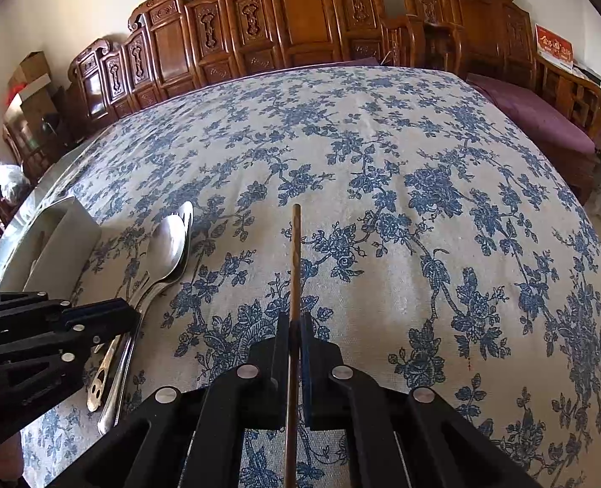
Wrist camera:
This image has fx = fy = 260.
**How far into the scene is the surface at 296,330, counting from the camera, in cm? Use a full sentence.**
The camera sees the surface at 296,330 at a depth of 11.4 centimeters.

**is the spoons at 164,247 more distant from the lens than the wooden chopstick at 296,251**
yes

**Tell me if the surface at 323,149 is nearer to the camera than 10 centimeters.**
no

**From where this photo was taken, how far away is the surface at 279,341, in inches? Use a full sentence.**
The camera sees the surface at 279,341 at a depth of 3.8 inches.

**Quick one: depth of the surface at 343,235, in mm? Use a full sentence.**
The z-distance from the camera to the surface at 343,235 is 174 millimeters.

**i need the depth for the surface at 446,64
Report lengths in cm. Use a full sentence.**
The camera is separated from the surface at 446,64 by 55.0 centimeters.

